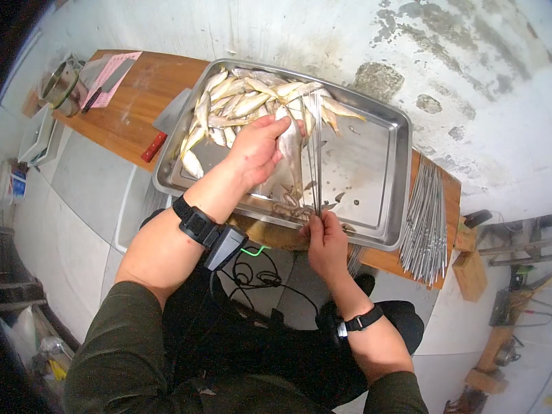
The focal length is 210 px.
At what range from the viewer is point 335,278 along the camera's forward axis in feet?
1.056

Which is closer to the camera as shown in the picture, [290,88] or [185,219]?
[185,219]

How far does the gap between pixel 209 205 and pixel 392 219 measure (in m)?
0.418

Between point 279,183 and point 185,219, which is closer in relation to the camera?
point 185,219

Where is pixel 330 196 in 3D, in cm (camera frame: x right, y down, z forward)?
(12.5, -2.5, 47.9)

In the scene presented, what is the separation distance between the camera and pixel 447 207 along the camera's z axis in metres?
0.565

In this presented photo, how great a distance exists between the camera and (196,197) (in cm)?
26.6

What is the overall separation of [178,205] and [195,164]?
21.9 centimetres

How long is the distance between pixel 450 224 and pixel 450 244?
7.1 centimetres

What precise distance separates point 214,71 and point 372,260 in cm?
69.0

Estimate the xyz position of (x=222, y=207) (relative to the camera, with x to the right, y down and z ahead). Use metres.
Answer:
(-0.074, 0.000, 0.285)

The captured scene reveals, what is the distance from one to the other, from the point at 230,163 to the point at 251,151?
0.032 meters

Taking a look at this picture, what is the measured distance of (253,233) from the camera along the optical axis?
0.454 m

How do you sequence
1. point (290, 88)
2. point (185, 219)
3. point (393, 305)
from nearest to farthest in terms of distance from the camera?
point (185, 219) < point (393, 305) < point (290, 88)

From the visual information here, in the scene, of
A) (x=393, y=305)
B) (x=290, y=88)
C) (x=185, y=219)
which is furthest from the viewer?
(x=290, y=88)

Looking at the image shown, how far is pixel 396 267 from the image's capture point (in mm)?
522

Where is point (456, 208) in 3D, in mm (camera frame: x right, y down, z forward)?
(664, 4, 572)

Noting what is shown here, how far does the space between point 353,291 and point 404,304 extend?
0.217 m

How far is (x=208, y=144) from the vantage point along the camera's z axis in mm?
501

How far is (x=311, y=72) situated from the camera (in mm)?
515

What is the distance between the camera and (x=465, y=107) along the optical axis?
12.95 inches

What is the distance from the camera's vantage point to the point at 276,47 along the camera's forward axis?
0.470 metres

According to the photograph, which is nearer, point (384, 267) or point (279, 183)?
point (279, 183)
